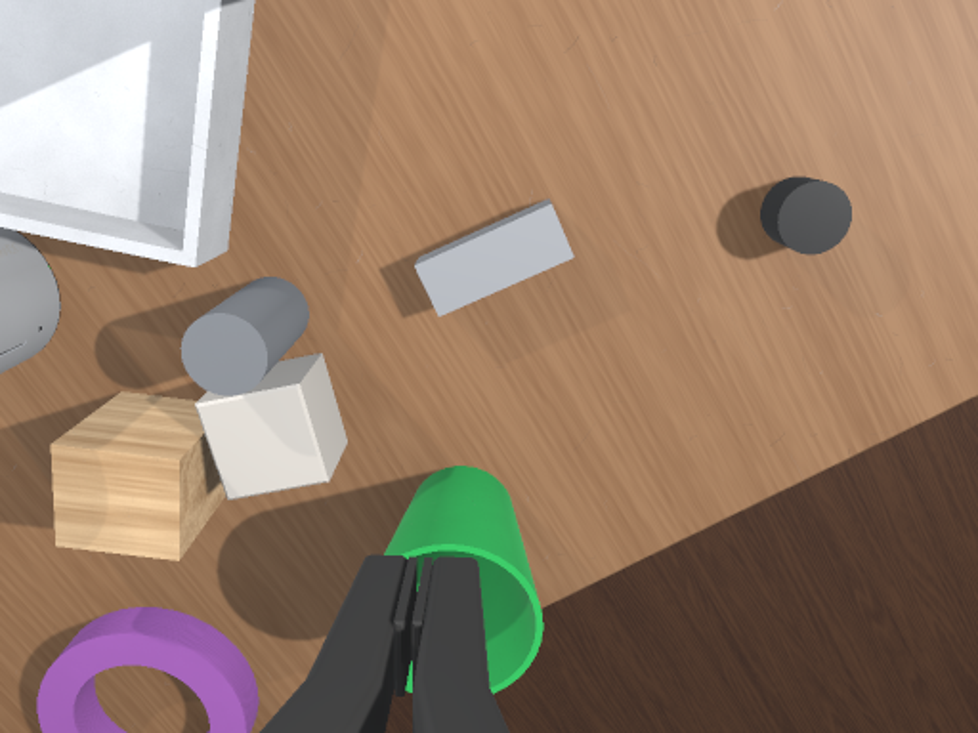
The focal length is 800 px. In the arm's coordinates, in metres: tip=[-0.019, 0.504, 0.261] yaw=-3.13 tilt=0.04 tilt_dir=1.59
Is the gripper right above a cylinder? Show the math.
Cylinder: pixel (245, 336)
Spot straight below the gripper: (479, 254)
Gap right in the picture ≈ -0.092 m
Gap up in the picture ≈ -0.026 m
Picture right, in the arm's axes = (cos(yaw), sin(yaw)) = (cos(-3.13), sin(-3.13)) = (-1.000, -0.012)
Picture up, in the arm's axes = (-sin(yaw), cos(yaw)) = (0.012, -1.000)
Move = gap right × picture right + gap up × picture up = -0.092 × (-1.000, -0.012) + (-0.026) × (0.012, -1.000) = (0.092, 0.027) m
Target = tip + move = (-0.019, 0.504) + (0.092, 0.027) = (0.073, 0.531) m
Distance to move = √(0.092² + 0.027²) = 0.096 m
Lined up (within 0.02 m)? 0.096 ≥ 0.02, so no
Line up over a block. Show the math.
Block: pixel (493, 258)
Spot straight below the gripper: (479, 254)
Gap right in the picture ≈ 0.007 m
Gap up in the picture ≈ -0.002 m
Picture right, in the arm's axes = (cos(yaw), sin(yaw)) = (cos(-3.13), sin(-3.13)) = (-1.000, -0.012)
Picture up, in the arm's axes = (-sin(yaw), cos(yaw)) = (0.012, -1.000)
Move = gap right × picture right + gap up × picture up = 0.007 × (-1.000, -0.012) + (-0.002) × (0.012, -1.000) = (-0.007, 0.002) m
Target = tip + move = (-0.019, 0.504) + (-0.007, 0.002) = (-0.026, 0.506) m
Distance to move = √((-0.007)² + 0.002²) = 0.007 m
Lined up before the move (within 0.02 m)? 0.007 < 0.02, so yes
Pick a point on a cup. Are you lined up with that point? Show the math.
Cup: pixel (489, 531)
Spot straight below the gripper: (479, 254)
Gap right in the picture ≈ 0.008 m
Gap up in the picture ≈ -0.110 m
Picture right, in the arm's axes = (cos(yaw), sin(yaw)) = (cos(-3.13), sin(-3.13)) = (-1.000, -0.012)
Picture up, in the arm's axes = (-sin(yaw), cos(yaw)) = (0.012, -1.000)
Move = gap right × picture right + gap up × picture up = 0.008 × (-1.000, -0.012) + (-0.110) × (0.012, -1.000) = (-0.009, 0.110) m
Target = tip + move = (-0.019, 0.504) + (-0.009, 0.110) = (-0.028, 0.614) m
Distance to move = √((-0.009)² + 0.110²) = 0.110 m
Lined up (within 0.02 m)? 0.110 ≥ 0.02, so no
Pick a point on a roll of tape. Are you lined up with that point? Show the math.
Roll of tape: pixel (153, 646)
Spot straight below the gripper: (479, 254)
Gap right in the picture ≈ -0.171 m
Gap up in the picture ≈ -0.214 m
Picture right, in the arm's axes = (cos(yaw), sin(yaw)) = (cos(-3.13), sin(-3.13)) = (-1.000, -0.012)
Picture up, in the arm's axes = (-sin(yaw), cos(yaw)) = (0.012, -1.000)
Move = gap right × picture right + gap up × picture up = -0.171 × (-1.000, -0.012) + (-0.214) × (0.012, -1.000) = (0.168, 0.216) m
Target = tip + move = (-0.019, 0.504) + (0.168, 0.216) = (0.149, 0.720) m
Distance to move = √(0.168² + 0.216²) = 0.274 m
Lined up (within 0.02 m)? 0.274 ≥ 0.02, so no
